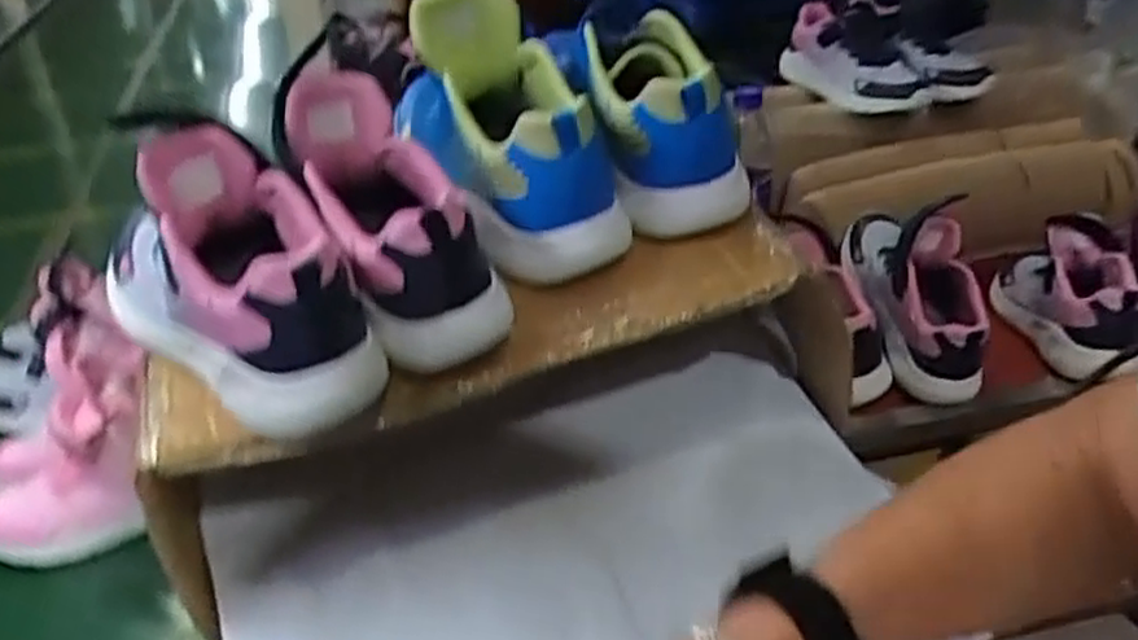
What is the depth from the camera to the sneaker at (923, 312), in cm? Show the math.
Opposite edges: (922, 207), (956, 404)
Actual size across the line of sight ≈ 19.1 cm
Size in the image = sqrt((956 - 922)^2 + (404 - 207)^2) = 200 px
Focal length ≈ 920 px
Depth = focal length * actual size / size in the image = 920 * 19.1 / 200 = 87.9 cm
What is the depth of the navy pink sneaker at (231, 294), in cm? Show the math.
Opposite edges: (112, 122), (378, 343)
Actual size across the line of sight ≈ 18.1 cm
Size in the image = sqrt((378 - 112)^2 + (343 - 122)^2) = 346 px
Depth = focal length * actual size / size in the image = 920 * 18.1 / 346 = 48.1 cm
